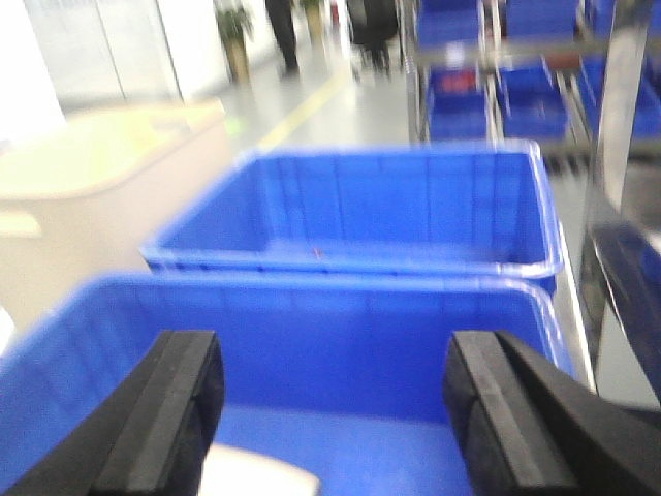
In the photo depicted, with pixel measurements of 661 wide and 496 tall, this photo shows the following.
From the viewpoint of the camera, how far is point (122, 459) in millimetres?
78

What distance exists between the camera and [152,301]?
50.2cm

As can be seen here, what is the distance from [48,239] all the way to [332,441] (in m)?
0.385

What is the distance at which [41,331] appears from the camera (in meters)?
0.441

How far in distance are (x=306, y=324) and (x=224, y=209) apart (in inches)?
11.21

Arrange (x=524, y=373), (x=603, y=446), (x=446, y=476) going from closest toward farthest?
(x=603, y=446)
(x=524, y=373)
(x=446, y=476)

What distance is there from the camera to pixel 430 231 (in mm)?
781

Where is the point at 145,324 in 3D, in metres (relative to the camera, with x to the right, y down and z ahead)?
(-0.186, 0.096, 0.519)

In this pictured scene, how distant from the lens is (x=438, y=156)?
0.727 m

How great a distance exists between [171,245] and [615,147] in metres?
0.576

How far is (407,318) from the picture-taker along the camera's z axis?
0.448m

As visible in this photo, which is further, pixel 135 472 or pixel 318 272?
pixel 318 272

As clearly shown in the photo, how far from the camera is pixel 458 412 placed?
4.29 inches

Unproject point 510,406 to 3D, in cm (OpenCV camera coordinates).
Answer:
(3.3, 3.2, 9.4)

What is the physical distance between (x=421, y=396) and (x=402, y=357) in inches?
1.92

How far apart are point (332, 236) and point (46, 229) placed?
0.409 m

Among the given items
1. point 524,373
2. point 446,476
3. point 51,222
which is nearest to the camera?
point 524,373

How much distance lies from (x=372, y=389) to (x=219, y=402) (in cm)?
40.5

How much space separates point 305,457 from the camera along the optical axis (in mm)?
484

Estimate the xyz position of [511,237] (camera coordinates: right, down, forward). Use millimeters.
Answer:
(266, 10, 746)

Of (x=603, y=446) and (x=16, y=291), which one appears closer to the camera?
(x=603, y=446)

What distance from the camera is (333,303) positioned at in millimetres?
457
